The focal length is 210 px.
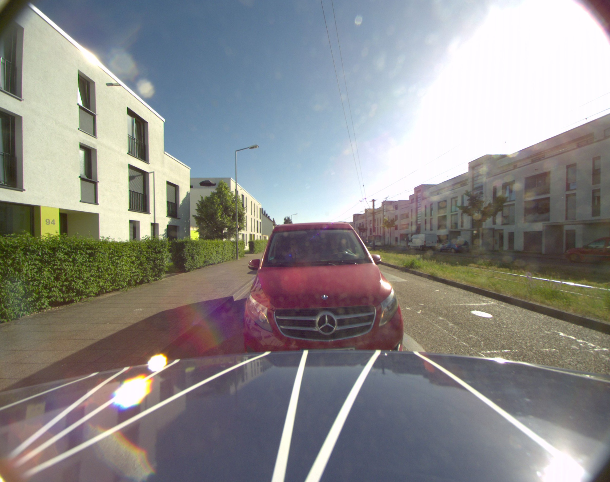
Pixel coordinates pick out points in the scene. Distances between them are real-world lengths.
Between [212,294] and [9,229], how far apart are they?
7.42 metres

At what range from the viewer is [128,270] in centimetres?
636

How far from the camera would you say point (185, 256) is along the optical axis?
9.53 metres

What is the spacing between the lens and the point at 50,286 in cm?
444

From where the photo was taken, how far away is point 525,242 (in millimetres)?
24514

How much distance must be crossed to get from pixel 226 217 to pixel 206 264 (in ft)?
20.9

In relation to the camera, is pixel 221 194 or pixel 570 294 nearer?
pixel 570 294

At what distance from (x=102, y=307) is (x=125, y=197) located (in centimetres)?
788

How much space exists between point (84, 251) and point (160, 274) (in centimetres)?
282

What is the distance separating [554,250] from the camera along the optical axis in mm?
19710

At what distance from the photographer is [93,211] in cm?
903

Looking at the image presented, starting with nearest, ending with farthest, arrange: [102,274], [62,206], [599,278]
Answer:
[102,274] < [62,206] < [599,278]

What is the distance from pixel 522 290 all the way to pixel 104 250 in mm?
10795

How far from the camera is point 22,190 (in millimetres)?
6715

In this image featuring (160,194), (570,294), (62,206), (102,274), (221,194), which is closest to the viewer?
(102,274)

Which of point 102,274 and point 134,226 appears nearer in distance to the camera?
point 102,274

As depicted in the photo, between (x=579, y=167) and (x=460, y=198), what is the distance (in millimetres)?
14728

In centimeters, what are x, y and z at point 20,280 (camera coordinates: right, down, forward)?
(-525, 69, 393)

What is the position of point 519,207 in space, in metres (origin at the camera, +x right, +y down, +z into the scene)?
(25.01, -4.14, 25.06)

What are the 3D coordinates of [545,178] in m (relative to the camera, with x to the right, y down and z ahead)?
(26.51, -7.15, 23.72)

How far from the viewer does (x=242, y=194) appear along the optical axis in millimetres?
30700

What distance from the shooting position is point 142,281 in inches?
276

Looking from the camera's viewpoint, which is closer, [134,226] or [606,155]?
[134,226]
